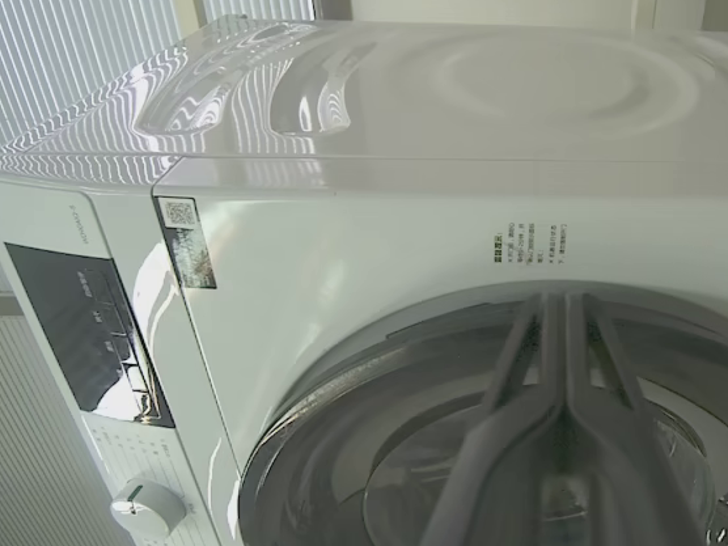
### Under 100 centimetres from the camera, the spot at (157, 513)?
yes

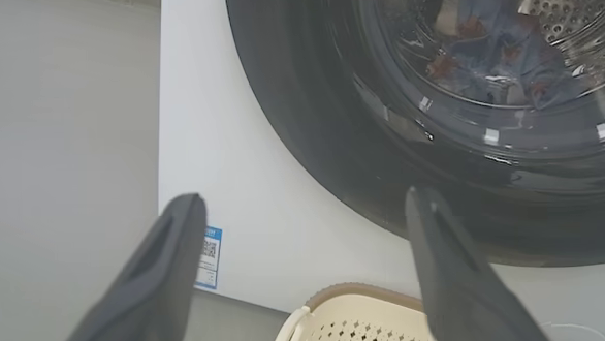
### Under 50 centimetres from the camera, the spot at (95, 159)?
no

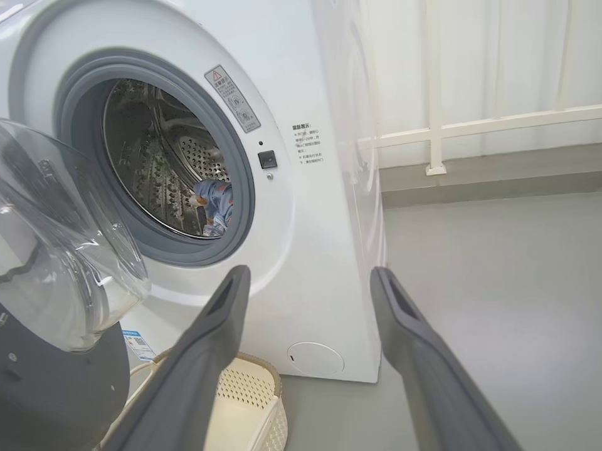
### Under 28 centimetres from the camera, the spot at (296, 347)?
no

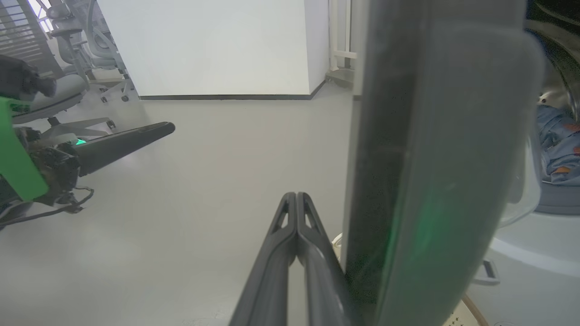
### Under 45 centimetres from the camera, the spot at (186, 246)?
no

